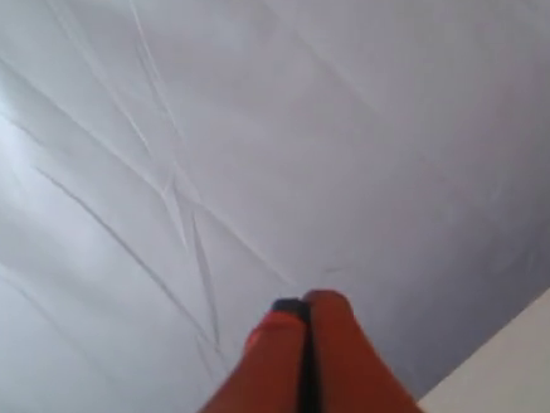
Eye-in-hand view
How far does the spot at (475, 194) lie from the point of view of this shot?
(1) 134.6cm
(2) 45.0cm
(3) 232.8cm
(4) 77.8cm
4

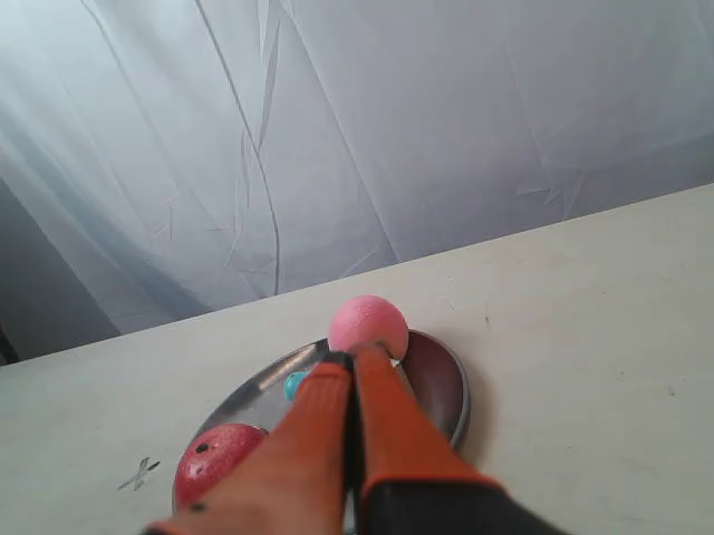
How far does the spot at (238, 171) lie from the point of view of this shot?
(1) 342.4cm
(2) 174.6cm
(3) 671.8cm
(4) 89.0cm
4

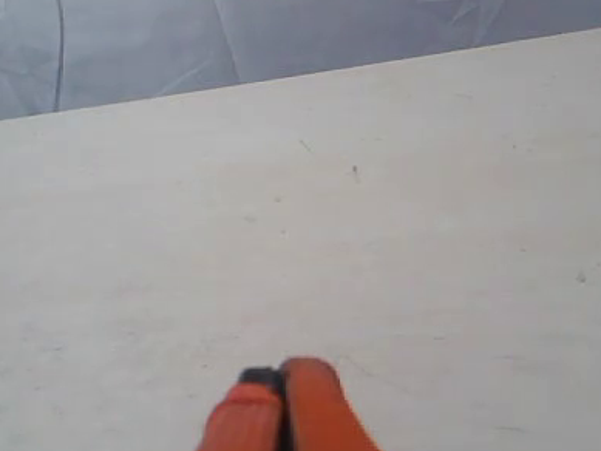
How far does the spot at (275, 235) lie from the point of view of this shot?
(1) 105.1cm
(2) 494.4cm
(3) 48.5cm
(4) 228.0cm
3

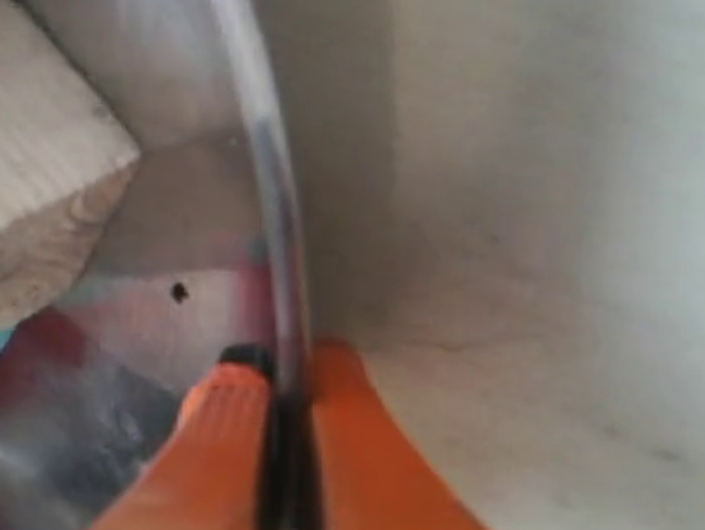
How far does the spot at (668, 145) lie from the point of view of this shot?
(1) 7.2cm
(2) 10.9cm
2

